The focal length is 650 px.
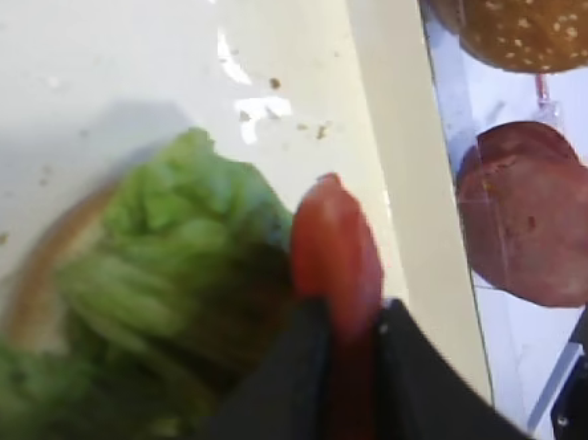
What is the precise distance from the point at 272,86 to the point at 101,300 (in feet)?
0.317

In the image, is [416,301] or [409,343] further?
[416,301]

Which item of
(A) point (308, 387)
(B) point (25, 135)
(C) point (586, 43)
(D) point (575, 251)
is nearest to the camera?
(A) point (308, 387)

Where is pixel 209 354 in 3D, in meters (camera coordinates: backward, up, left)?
(-0.132, -0.027, 0.017)

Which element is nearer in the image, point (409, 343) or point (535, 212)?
point (409, 343)

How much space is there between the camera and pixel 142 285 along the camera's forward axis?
0.123 meters

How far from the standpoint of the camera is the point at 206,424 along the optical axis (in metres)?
0.078

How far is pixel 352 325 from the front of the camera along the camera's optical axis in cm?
10.7

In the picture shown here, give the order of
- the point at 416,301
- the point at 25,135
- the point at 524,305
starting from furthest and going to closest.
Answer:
the point at 524,305
the point at 416,301
the point at 25,135

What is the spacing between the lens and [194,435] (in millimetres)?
75

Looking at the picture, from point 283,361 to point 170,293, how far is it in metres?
0.041

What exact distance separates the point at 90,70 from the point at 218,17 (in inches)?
1.74

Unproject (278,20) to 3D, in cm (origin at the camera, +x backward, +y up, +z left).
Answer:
(-19.7, 6.1, 0.5)

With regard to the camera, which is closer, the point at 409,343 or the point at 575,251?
the point at 409,343

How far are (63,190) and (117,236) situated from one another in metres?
0.024

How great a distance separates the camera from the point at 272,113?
19.5 cm

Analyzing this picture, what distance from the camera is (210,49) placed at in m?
0.176

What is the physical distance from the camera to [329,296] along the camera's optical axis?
0.355ft

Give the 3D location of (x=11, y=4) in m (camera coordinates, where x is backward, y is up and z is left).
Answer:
(-0.135, 0.043, 0.056)

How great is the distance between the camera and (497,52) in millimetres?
230

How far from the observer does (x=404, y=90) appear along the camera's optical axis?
0.749 ft

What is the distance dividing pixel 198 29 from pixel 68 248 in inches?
2.88

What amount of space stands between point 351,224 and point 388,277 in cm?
14.2
